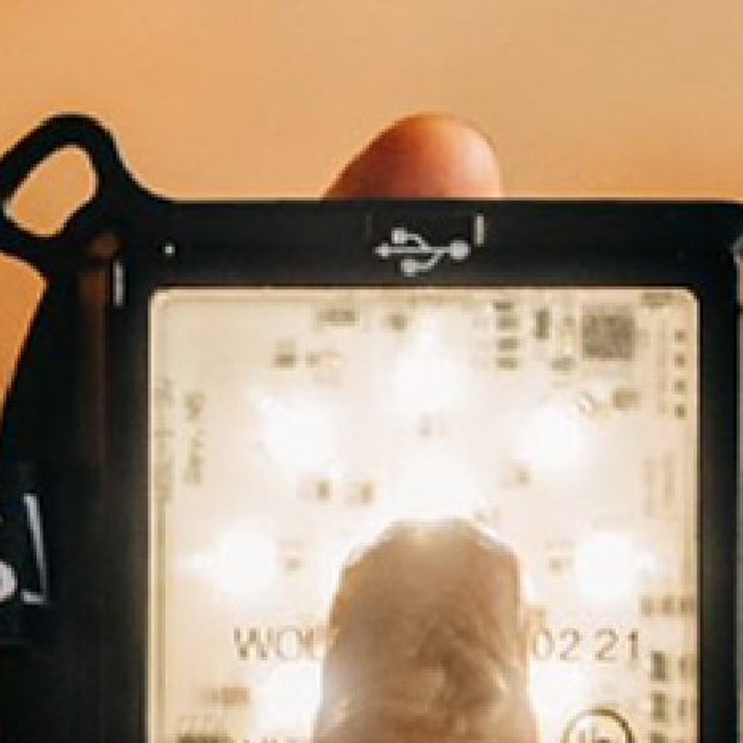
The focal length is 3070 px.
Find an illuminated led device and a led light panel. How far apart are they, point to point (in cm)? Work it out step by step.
Illuminated led device: at (374, 428), depth ≈ 30.7 cm
Led light panel: at (424, 449), depth ≈ 30.7 cm
Gap across the image ≈ 0.5 cm
Depth gap = 30.7 − 30.7 = 0.0 cm
Total distance = √(gap across the image² + depth gap²) = √(0.5² + 0.0²) = 0.5 cm
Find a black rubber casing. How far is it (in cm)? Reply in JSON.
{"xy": [102, 505], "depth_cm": 30.9}
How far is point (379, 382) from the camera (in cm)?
30.8
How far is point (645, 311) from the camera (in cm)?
30.7
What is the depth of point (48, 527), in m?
0.310
